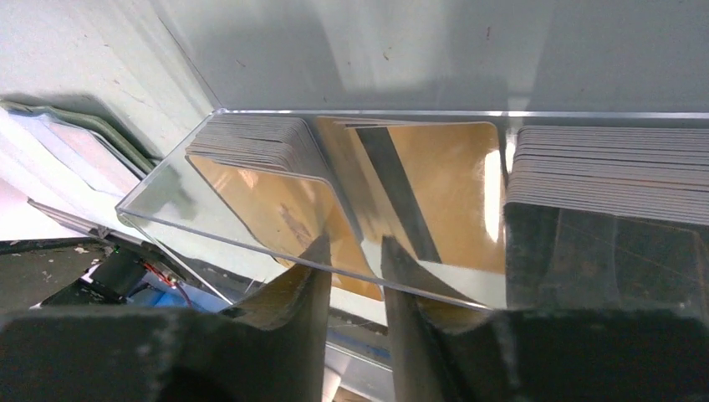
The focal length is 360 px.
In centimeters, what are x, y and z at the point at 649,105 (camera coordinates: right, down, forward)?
(7.2, -2.4, 8.8)

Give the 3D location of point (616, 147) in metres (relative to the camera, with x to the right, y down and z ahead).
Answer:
(0.065, -0.014, 0.090)

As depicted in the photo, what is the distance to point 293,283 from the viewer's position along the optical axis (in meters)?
0.09

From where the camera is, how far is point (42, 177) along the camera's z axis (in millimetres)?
454

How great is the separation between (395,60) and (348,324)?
0.31 meters

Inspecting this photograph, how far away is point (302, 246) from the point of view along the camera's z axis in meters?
0.12

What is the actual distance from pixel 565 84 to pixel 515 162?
0.02 meters

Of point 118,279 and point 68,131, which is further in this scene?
point 118,279

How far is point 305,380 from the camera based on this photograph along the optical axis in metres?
0.08

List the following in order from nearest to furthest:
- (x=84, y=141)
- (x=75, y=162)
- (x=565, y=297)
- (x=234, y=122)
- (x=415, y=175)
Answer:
(x=565, y=297) → (x=415, y=175) → (x=234, y=122) → (x=84, y=141) → (x=75, y=162)

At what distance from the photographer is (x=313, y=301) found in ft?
0.30

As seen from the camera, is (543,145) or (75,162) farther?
(75,162)

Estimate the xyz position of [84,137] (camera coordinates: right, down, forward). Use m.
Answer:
(-0.182, -0.043, 0.237)

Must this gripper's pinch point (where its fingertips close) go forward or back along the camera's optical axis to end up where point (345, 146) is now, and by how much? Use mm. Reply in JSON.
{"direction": "back", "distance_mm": 19}

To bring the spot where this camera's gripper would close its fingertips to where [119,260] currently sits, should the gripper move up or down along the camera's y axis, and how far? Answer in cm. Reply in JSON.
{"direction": "down", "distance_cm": 7.1}

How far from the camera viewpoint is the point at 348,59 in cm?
11.6

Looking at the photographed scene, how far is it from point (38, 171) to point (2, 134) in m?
0.08

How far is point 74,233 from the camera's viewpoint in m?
0.76

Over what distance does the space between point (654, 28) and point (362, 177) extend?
3.32 inches

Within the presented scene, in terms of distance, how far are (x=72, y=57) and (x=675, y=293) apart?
26.6cm

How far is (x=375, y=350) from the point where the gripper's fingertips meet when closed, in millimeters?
290

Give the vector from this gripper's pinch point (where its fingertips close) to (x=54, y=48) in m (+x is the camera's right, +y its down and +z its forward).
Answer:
(-0.161, -0.099, 0.041)

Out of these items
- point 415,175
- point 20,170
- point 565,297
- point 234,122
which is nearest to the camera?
point 565,297

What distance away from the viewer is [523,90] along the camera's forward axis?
0.324 ft

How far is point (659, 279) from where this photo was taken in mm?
79

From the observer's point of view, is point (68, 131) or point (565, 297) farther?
point (68, 131)
